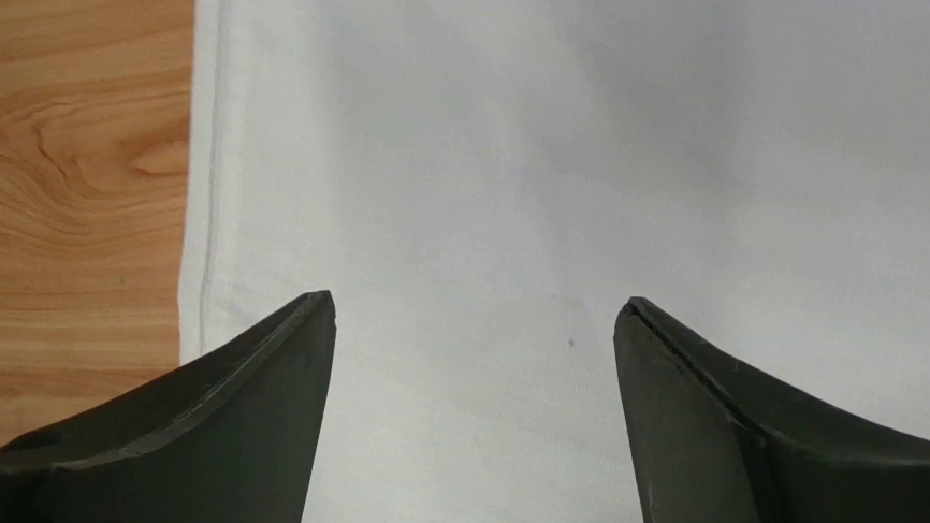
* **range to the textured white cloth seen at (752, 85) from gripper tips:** 0.10 m
